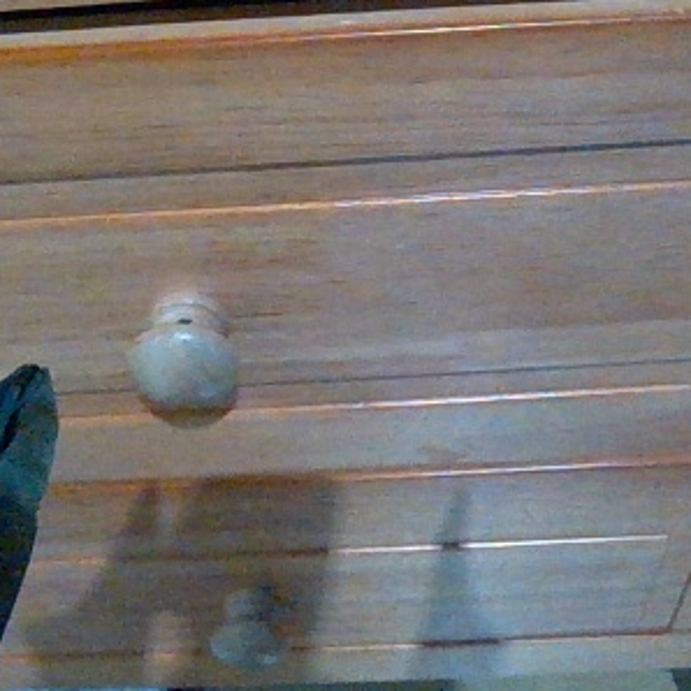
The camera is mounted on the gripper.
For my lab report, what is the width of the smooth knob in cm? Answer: roughly 2.3 cm
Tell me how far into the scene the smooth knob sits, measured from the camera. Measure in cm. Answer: roughly 19.7 cm
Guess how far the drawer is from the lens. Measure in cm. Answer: roughly 20.0 cm
